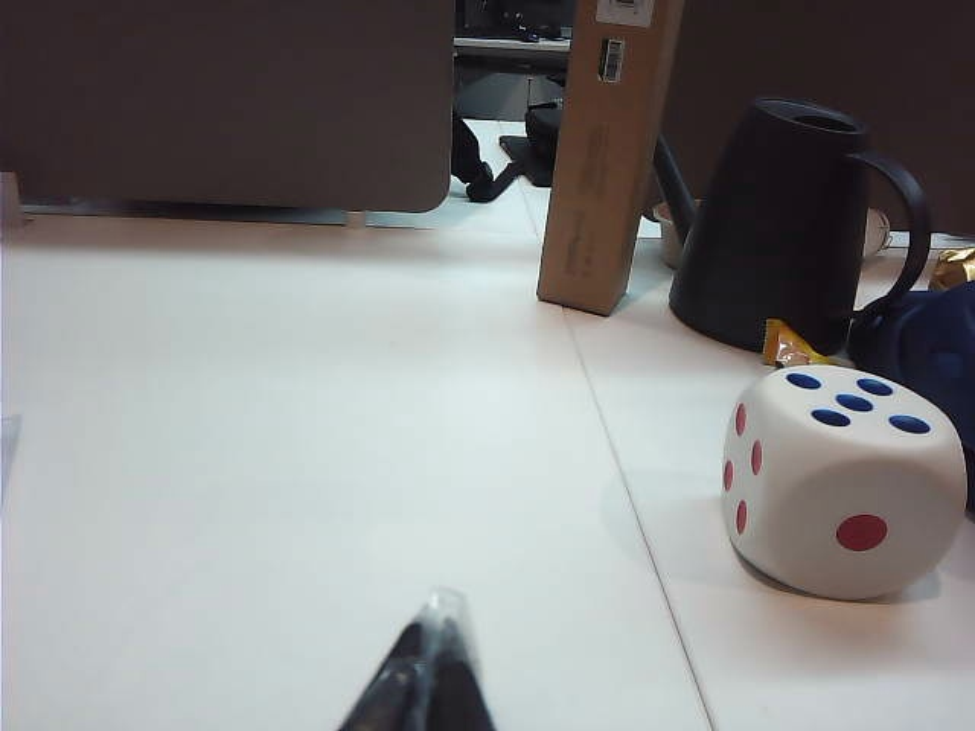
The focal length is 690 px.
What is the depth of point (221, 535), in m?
0.335
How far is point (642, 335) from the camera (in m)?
0.577
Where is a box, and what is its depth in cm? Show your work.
Location: (625, 41)
Edge pixels: (558, 141), (651, 159)
Apparent size = √((651 - 558)² + (159 - 141)²) = 95 px
Real size ≈ 7.6 cm
Distance = focal length × real size / apparent size = 690 × 7.6 / 95 = 55.2 cm
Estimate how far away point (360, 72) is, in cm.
66.5
